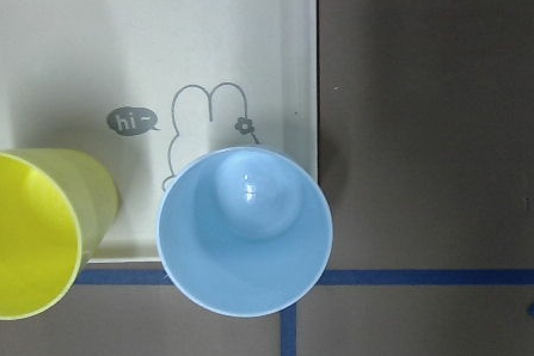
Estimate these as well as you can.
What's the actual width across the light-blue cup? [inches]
3.0
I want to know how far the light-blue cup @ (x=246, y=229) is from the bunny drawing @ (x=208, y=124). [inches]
2.5
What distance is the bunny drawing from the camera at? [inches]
12.3
